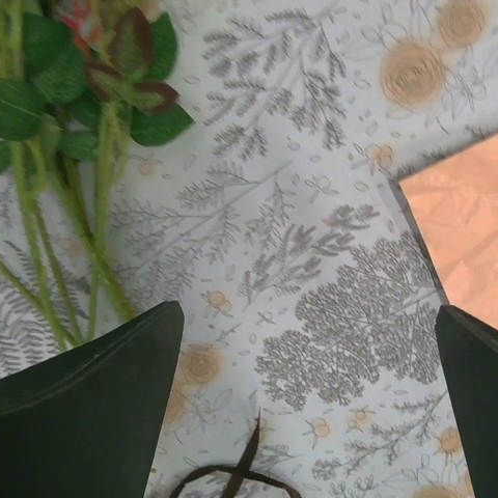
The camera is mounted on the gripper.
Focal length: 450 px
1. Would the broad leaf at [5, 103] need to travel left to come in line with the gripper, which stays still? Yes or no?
No.
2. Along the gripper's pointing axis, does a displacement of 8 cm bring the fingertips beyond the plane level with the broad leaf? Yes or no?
No.
